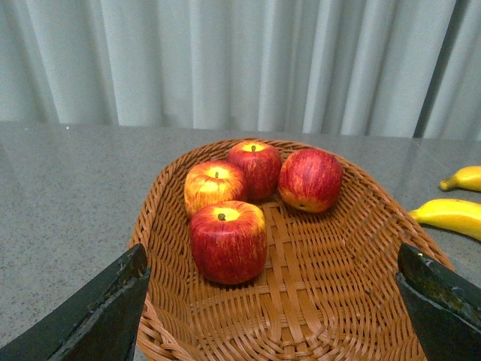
### Is it true that the banana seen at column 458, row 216 is anywhere but the left half of the image?
yes

### If image x increased to the left instead, would the x of the banana minus the x of the apple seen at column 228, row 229 be negative or positive?
negative

### If the gripper always grabs whichever remaining object is closest to the camera, would it grab the banana later than the apple?
yes

